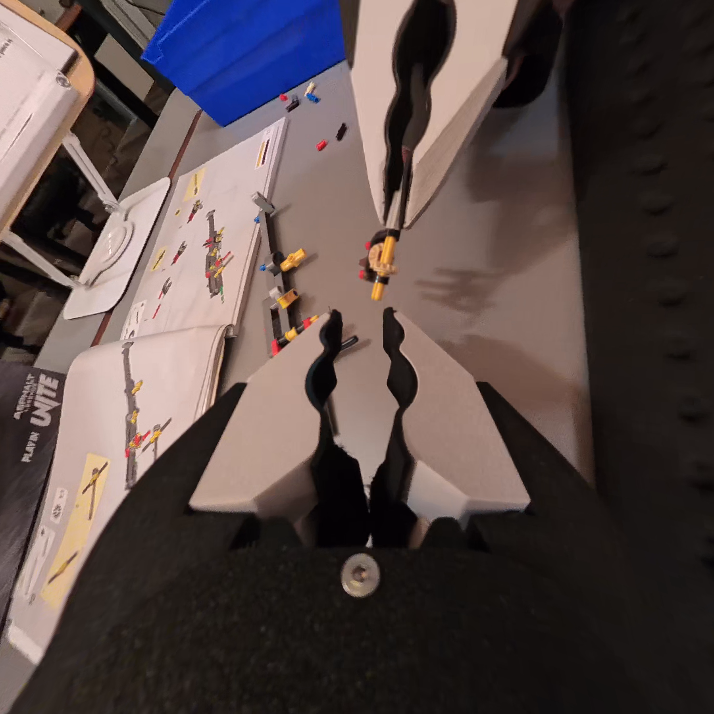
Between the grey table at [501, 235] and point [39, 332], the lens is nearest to the grey table at [501, 235].
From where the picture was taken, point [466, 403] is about 8.7 centimetres away.
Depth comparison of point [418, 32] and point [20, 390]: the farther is point [20, 390].
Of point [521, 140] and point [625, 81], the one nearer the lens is point [625, 81].
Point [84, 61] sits 38.2 centimetres from the camera.
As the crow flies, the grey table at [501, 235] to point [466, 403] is 14.0 centimetres.
